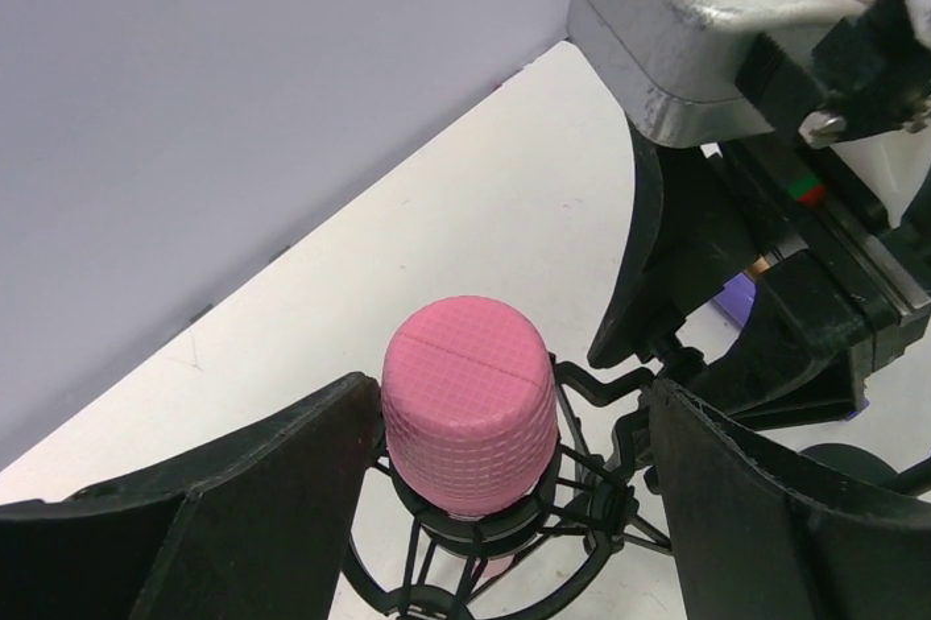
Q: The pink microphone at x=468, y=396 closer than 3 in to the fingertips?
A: Yes
